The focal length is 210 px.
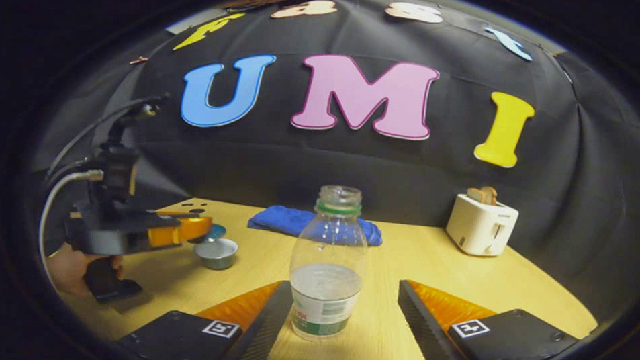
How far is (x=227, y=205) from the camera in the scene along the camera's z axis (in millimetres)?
707

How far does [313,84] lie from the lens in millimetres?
529

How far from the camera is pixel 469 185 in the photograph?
1.769ft

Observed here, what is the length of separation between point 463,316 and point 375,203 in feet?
1.921

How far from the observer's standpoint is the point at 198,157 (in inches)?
26.01

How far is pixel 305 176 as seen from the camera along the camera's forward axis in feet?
2.114

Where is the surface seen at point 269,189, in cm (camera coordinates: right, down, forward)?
(-17.3, 3.3, 68.6)

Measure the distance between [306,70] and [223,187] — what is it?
54.3cm

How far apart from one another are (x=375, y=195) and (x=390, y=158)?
144 millimetres

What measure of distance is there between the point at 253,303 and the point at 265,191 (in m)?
0.614

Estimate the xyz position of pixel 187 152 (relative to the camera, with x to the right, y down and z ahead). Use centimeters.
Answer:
(-50.3, -15.1, 62.2)

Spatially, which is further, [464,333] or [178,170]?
[178,170]

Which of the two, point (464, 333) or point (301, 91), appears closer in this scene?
point (464, 333)

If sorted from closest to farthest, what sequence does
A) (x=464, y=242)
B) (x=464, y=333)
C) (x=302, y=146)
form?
(x=464, y=333) < (x=464, y=242) < (x=302, y=146)

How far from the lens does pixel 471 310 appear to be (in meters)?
0.062

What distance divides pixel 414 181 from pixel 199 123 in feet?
2.557

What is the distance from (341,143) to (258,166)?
0.922 feet

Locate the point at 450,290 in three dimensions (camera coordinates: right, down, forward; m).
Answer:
(0.249, 0.229, 0.270)

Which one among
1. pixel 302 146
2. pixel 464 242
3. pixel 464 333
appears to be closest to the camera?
pixel 464 333

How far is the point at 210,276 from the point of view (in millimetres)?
293

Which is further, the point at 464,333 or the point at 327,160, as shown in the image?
the point at 327,160

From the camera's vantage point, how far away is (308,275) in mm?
148

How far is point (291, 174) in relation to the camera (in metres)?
0.649
